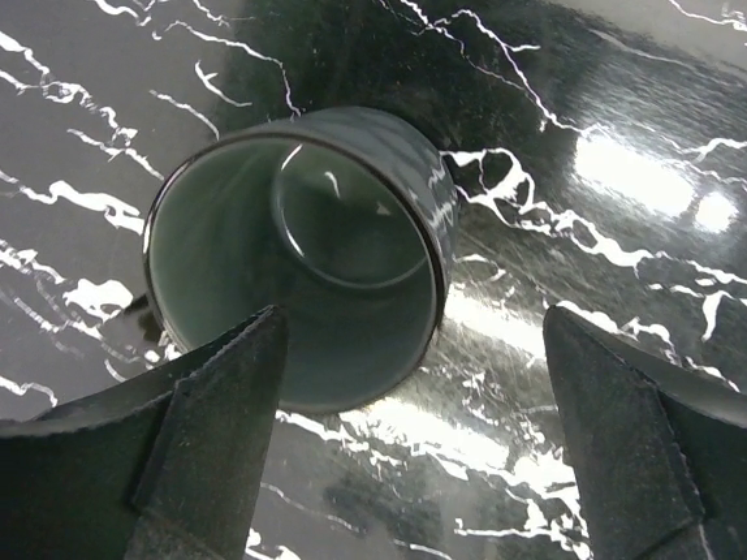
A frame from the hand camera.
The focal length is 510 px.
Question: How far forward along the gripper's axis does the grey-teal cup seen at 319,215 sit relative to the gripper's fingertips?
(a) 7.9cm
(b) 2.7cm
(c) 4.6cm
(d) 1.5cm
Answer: a

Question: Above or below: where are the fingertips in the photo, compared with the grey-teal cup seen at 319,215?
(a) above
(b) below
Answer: b

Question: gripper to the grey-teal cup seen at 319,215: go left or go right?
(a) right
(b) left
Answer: b

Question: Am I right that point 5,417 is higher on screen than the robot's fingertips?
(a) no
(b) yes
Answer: a

